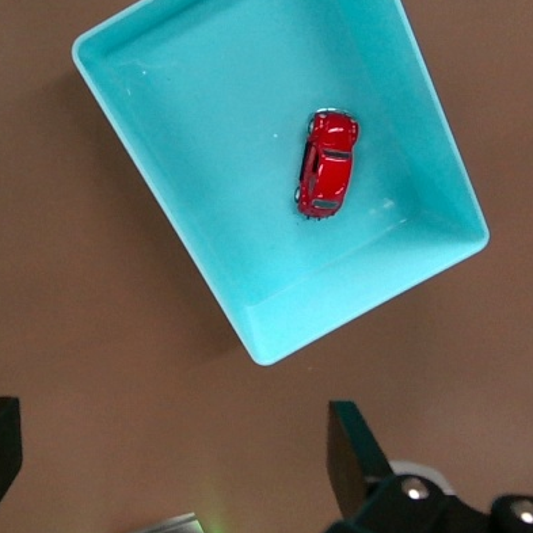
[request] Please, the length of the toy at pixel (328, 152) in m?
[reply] Roughly 0.095 m.
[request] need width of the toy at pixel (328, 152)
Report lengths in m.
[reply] Roughly 0.043 m.
